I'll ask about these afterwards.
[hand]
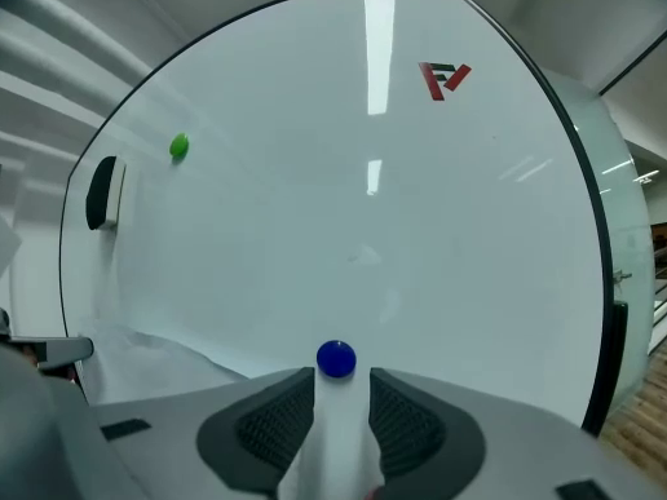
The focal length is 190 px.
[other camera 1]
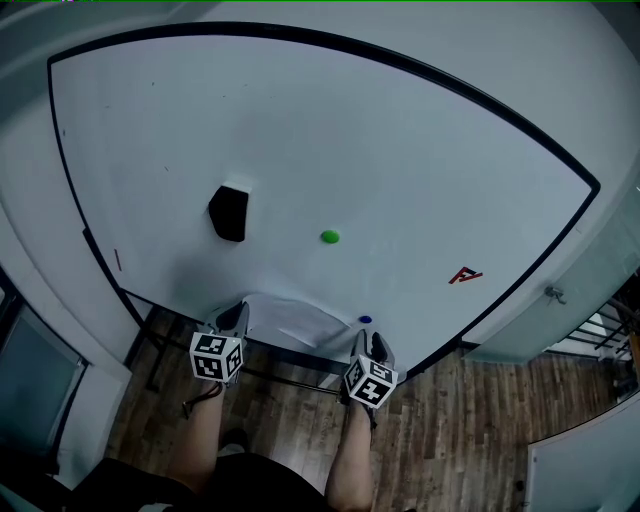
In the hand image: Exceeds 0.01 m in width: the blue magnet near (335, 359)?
Yes

